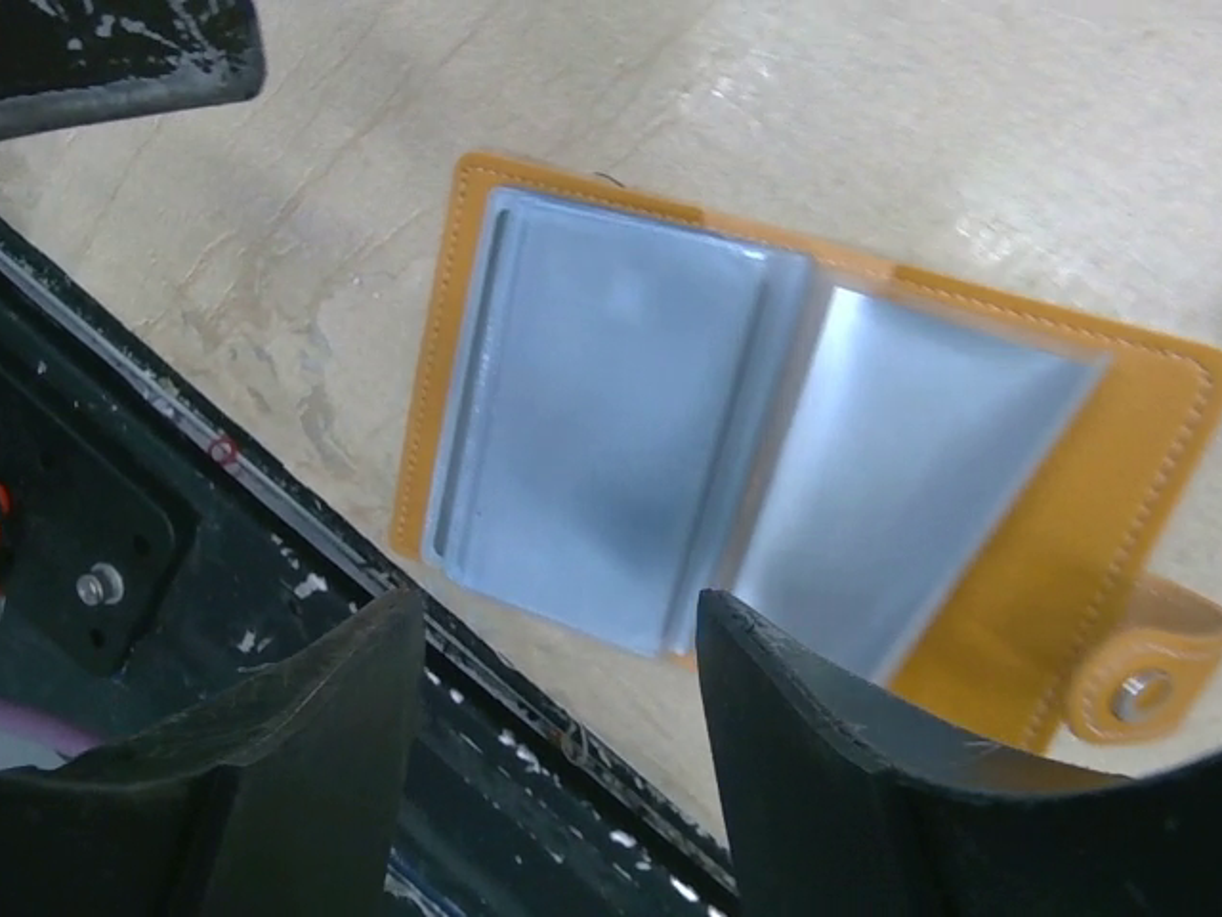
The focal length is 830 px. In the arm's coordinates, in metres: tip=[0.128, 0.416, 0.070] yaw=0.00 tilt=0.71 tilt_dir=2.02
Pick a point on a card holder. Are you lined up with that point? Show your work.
Card holder: at (684, 362)
Where the gripper would land if lowered vertically: (624, 555)
Gap right in the picture ≈ 0.013 m
Gap up in the picture ≈ 0.043 m
Picture right, in the arm's axes = (cos(yaw), sin(yaw)) = (cos(0.00), sin(0.00)) = (1.000, 0.000)
Picture up, in the arm's axes = (-sin(yaw), cos(yaw)) = (0.000, 1.000)
Move = gap right × picture right + gap up × picture up = 0.013 × (1.000, 0.000) + 0.043 × (0.000, 1.000) = (0.013, 0.043) m
Target = tip + move = (0.128, 0.416) + (0.013, 0.043) = (0.141, 0.459) m
Distance to move = √(0.013² + 0.043²) = 0.045 m
Lined up (within 0.02 m)? 0.045 ≥ 0.02, so no
